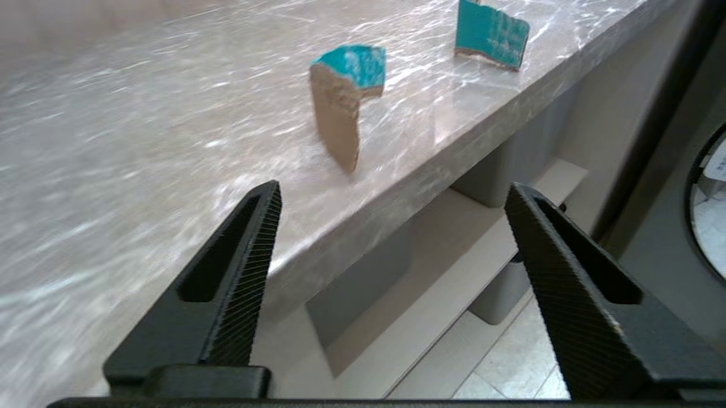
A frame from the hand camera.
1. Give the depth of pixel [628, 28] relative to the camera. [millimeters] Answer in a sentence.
The distance between the lens and pixel [628, 28] is 373 millimeters.
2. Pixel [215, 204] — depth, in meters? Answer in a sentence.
The depth of pixel [215, 204] is 0.214 meters.
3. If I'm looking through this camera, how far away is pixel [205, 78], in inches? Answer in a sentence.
The distance between the lens and pixel [205, 78] is 14.5 inches.
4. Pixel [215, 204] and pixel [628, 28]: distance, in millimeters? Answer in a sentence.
Pixel [215, 204] and pixel [628, 28] sit about 432 millimeters from each other.
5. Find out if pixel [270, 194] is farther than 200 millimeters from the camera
no
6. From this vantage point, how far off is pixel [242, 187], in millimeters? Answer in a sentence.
Pixel [242, 187] sits 223 millimeters from the camera.
